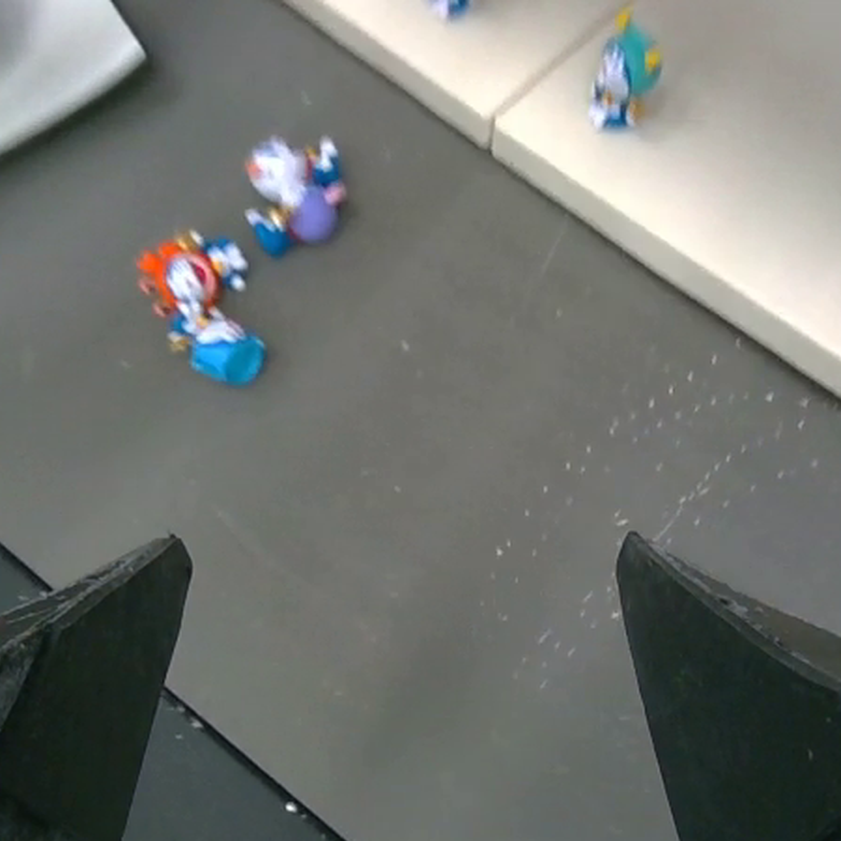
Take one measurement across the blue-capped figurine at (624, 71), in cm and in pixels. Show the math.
True span ≈ 2.7 cm
Edges: (600, 65), (656, 81)
Apparent span = √((656 − 600)² + (81 − 65)²) = 58 px
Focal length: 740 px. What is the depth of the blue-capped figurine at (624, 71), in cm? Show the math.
Distance from the camera = focal length × true span ÷ apparent span = 740 × 2.7 ÷ 58 = 34.4 cm
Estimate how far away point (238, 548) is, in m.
0.34
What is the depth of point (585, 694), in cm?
30.9
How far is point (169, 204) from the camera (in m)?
0.40
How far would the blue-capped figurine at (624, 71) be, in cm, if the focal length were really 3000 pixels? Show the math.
Distance from the camera = focal length × true span ÷ apparent span = 3000 × 2.7 ÷ 58 = 139.7 cm
